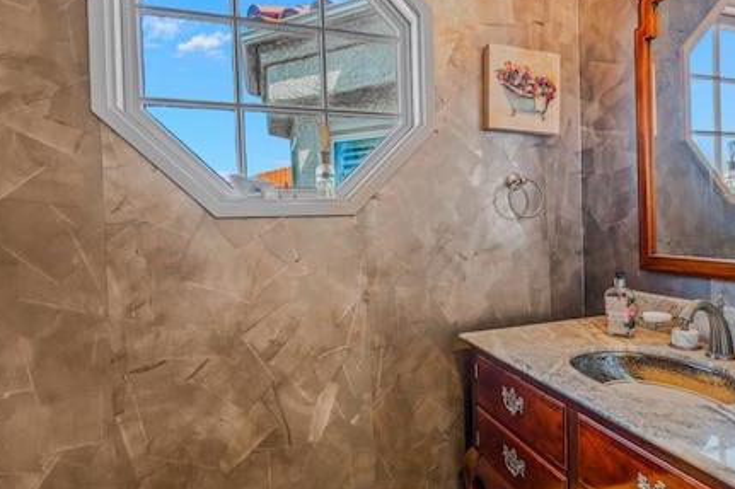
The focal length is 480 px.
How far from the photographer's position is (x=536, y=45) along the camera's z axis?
1.84 meters

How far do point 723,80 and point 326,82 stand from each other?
1.31 m

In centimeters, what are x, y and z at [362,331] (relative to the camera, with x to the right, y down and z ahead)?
(-1, 30, 171)

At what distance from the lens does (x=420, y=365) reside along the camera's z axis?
5.81 ft

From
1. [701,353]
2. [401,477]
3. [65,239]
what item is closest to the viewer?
[701,353]

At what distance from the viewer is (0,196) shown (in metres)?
1.46

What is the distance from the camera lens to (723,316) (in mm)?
1263

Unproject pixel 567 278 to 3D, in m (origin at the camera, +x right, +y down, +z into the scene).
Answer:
(0.84, 0.14, 1.91)

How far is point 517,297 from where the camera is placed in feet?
6.12

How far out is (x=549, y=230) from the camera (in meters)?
1.89

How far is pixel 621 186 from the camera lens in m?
1.71

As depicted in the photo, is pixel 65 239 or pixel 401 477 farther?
pixel 401 477

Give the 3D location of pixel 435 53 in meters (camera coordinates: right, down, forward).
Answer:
(0.26, -0.71, 1.73)

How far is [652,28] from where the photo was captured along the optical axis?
5.03 ft

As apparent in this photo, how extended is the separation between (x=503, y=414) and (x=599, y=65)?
1383 millimetres

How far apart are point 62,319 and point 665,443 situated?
1575mm

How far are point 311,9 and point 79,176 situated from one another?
934mm

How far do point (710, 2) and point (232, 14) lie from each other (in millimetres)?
1542

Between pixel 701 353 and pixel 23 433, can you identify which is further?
pixel 23 433

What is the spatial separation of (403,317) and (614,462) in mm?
893

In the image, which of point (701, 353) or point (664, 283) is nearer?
point (701, 353)

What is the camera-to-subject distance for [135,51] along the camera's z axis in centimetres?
155

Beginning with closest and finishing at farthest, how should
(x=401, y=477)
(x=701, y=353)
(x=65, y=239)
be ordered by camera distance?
(x=701, y=353) → (x=65, y=239) → (x=401, y=477)
